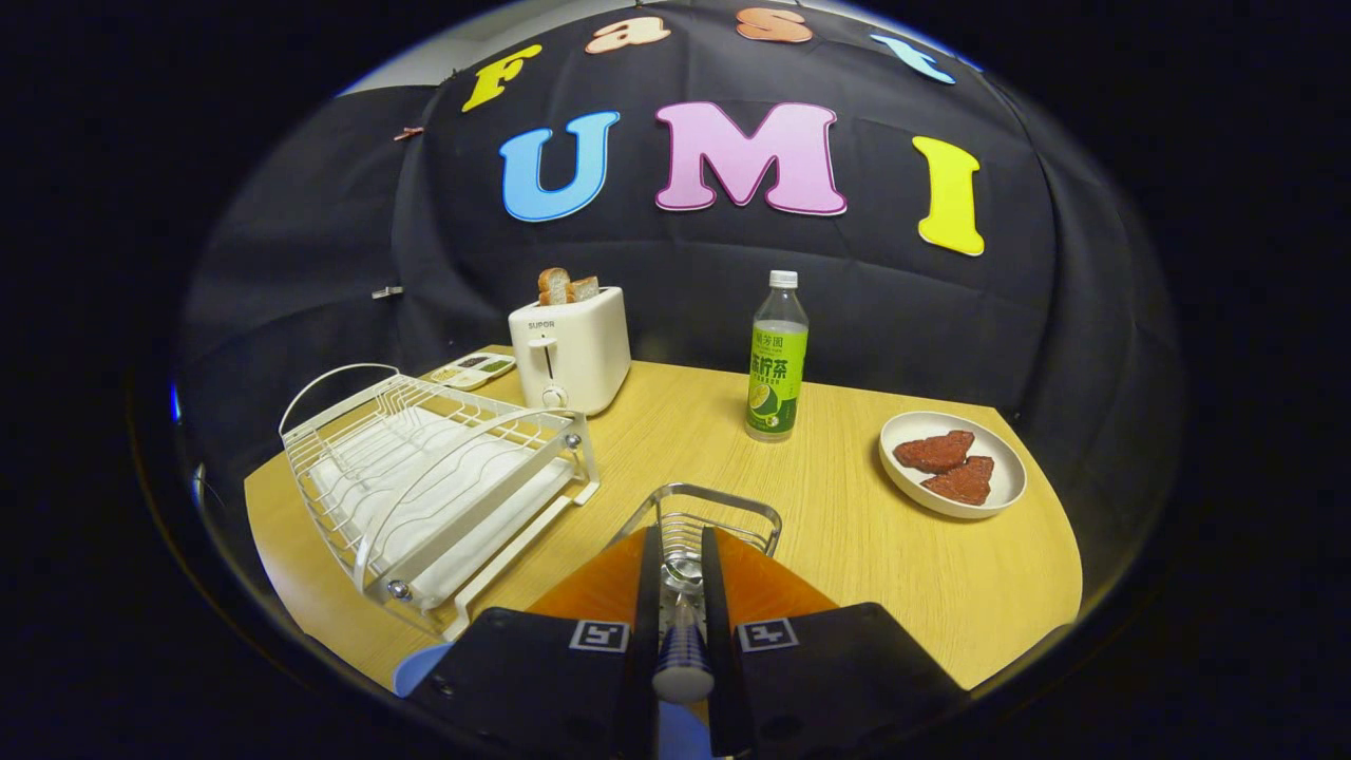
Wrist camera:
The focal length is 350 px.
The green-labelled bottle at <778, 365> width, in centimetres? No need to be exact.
roughly 6 cm
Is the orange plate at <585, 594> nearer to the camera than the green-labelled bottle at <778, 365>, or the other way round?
the orange plate
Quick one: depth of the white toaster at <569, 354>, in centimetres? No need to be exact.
roughly 39 cm
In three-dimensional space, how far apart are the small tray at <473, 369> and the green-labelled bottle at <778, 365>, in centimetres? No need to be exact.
roughly 55 cm
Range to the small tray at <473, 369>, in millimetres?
roughly 576 mm
